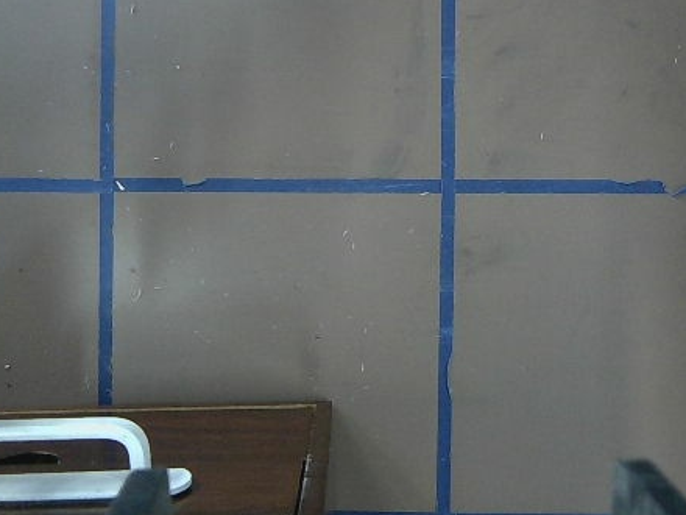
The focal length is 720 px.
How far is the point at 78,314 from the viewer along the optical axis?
0.520 metres

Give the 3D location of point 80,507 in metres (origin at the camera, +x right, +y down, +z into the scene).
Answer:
(-0.137, 0.130, 0.381)

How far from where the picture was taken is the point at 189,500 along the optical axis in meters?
0.382

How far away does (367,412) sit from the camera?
1.722 feet

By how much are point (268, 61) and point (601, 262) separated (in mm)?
276

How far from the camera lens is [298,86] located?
20.04 inches

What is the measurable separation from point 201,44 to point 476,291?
0.262m

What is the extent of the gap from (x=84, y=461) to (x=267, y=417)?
0.119m

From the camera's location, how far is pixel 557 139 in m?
0.512

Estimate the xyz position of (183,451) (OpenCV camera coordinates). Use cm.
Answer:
(-9.6, 11.7, 44.2)

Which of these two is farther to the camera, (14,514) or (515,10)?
(515,10)

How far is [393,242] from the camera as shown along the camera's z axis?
517mm

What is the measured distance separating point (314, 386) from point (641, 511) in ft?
1.309

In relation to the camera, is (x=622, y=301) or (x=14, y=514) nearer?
(x=14, y=514)

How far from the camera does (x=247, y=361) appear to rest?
0.522m

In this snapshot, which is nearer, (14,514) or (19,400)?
(14,514)

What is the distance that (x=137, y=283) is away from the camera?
1.700 ft

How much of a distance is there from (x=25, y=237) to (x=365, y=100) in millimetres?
262

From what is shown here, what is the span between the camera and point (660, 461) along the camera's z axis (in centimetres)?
52.8

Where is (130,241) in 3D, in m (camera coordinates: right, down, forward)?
(-0.152, -0.012, 0.516)

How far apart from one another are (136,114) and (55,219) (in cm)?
9.5
